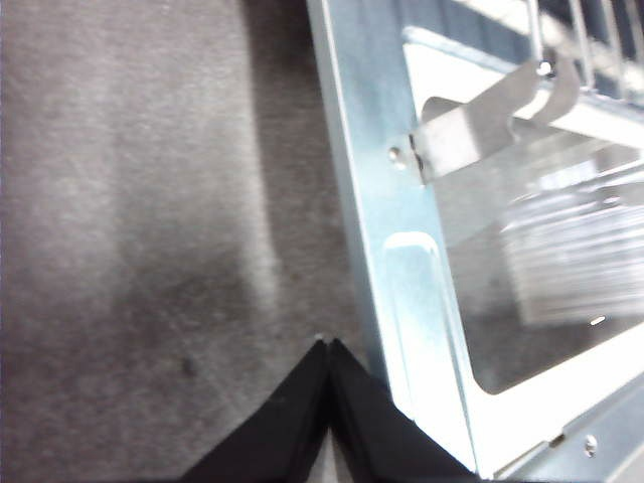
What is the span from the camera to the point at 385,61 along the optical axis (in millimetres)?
120

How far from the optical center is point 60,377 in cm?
10.5

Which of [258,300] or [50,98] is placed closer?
[50,98]

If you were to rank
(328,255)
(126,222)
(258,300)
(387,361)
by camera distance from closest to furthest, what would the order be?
(387,361)
(126,222)
(258,300)
(328,255)

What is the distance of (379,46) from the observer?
0.391 feet

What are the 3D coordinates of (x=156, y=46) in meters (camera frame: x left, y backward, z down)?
(0.051, -0.135, -0.058)

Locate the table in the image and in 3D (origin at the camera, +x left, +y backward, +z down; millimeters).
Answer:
(130, 200), at (53, -123, -11)

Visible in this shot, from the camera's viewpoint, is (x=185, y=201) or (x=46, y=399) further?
(x=185, y=201)

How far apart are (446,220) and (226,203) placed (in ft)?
0.285

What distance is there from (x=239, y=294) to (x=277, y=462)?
72mm

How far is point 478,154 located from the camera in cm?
11.5

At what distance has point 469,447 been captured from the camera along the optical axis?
0.109 meters

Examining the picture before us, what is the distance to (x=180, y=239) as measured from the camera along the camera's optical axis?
12.9 centimetres

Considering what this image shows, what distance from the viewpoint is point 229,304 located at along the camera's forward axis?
13.5cm

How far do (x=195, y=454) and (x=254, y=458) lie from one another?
6.0 centimetres

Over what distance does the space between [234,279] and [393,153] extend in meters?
0.061

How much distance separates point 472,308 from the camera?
0.178 metres

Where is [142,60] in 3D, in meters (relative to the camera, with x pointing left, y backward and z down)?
(0.054, -0.132, -0.052)
